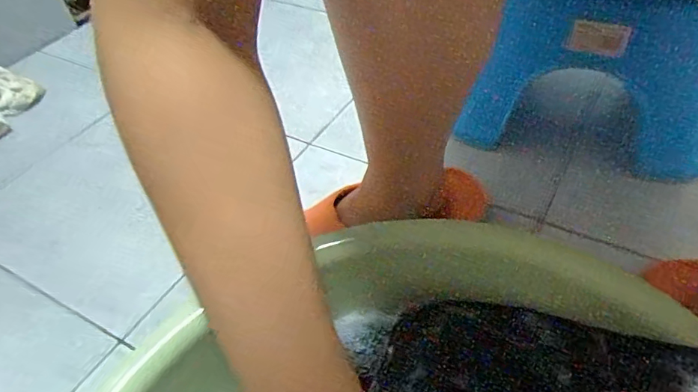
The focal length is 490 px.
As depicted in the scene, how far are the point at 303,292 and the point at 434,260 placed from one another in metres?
0.11

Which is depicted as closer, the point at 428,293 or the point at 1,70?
the point at 428,293

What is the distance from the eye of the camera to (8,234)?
2.277ft

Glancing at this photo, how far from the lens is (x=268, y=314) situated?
0.812ft

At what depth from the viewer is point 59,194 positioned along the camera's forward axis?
76.2cm

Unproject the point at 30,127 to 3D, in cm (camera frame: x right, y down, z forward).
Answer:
(-44.2, -9.5, 74.3)

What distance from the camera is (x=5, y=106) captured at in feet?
2.43

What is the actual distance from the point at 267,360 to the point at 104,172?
2.261ft

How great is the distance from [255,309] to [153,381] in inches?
3.90

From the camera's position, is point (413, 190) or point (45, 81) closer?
point (413, 190)

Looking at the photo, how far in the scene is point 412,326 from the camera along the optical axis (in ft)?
1.04

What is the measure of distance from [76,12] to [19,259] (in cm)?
47.2

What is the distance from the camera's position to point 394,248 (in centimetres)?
33.3

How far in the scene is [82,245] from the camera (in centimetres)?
78.2

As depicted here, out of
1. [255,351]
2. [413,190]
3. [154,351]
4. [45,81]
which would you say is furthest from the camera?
[45,81]

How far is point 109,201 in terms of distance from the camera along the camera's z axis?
835 millimetres

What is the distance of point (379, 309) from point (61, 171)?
0.63 m

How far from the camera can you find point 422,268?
32.8 centimetres

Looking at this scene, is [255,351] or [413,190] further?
[413,190]

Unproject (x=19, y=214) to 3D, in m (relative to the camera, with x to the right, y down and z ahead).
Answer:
(-0.433, 0.025, 0.705)

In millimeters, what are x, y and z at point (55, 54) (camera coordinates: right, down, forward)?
(-497, -242, 904)

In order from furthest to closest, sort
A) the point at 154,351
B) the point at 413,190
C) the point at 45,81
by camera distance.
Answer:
the point at 45,81
the point at 413,190
the point at 154,351

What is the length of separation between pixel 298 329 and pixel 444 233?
12.8 cm
